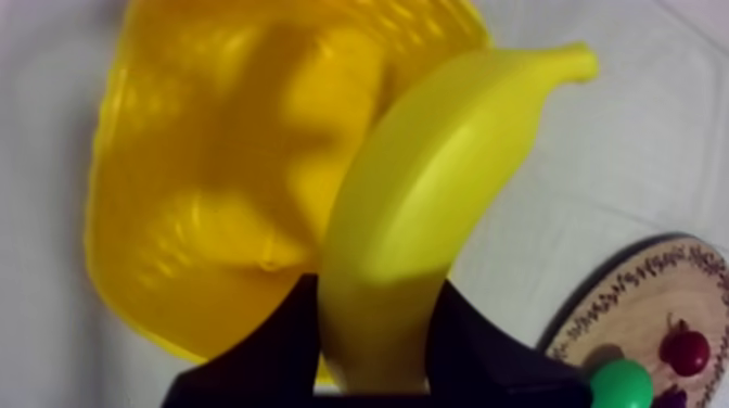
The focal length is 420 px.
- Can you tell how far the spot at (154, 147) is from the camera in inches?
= 9.8
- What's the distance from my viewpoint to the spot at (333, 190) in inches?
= 12.2
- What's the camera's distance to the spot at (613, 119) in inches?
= 12.6
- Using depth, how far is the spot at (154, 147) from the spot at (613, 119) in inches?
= 14.5
